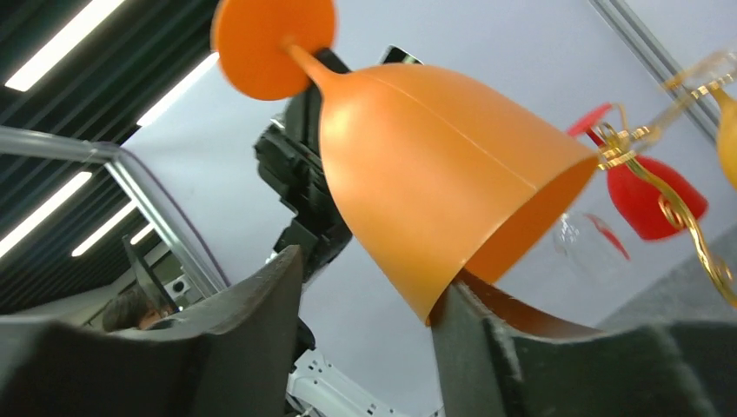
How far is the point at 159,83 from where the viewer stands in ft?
8.647

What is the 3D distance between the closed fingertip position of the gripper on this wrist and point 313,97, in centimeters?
14.3

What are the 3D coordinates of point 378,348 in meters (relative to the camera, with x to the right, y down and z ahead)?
(0.026, 0.307, 0.828)

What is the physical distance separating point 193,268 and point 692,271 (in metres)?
0.972

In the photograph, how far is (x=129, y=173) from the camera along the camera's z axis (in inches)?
33.75

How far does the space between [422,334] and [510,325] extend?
79.4 centimetres

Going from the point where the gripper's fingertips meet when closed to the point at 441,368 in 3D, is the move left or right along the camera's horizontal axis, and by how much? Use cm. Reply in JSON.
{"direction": "right", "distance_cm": 2.5}

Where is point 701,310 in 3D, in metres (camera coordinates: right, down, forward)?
(0.505, 0.152, 0.562)

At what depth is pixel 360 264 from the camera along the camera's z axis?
2.698 feet

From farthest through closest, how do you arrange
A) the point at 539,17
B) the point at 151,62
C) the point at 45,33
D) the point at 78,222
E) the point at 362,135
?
the point at 78,222 → the point at 151,62 → the point at 45,33 → the point at 539,17 → the point at 362,135

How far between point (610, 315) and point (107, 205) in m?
3.963

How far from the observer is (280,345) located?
0.110m

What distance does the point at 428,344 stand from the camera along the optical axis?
81.9cm

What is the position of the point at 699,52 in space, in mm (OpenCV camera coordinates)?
(592, -280, 664)

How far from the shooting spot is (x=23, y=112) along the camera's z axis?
2.067m

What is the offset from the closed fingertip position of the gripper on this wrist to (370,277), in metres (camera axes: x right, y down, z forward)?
(0.010, 0.131, 0.672)

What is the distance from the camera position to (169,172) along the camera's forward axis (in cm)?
86.7

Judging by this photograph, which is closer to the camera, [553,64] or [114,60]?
[553,64]

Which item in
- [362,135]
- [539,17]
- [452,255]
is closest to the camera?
[452,255]

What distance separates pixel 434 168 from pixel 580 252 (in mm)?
787

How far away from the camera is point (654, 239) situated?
0.452 m

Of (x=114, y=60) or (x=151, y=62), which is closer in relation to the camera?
(x=114, y=60)

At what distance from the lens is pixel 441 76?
0.139 metres

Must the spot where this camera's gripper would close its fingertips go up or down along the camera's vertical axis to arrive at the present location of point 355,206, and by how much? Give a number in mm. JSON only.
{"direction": "up", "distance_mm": 18}

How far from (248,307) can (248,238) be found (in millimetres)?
805

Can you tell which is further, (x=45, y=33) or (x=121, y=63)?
(x=121, y=63)

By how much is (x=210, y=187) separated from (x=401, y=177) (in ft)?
2.705
